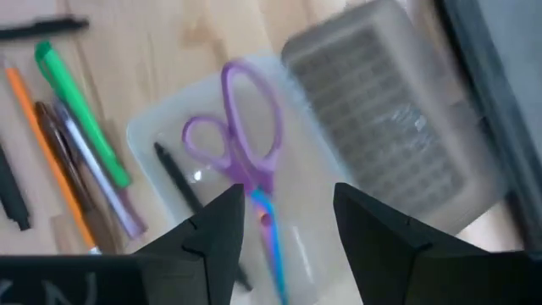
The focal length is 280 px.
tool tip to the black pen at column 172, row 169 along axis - 10.7 cm
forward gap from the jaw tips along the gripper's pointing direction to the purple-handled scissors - 11.7 cm
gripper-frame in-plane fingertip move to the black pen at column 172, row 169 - 9.0 cm to the left, 3.5 cm down
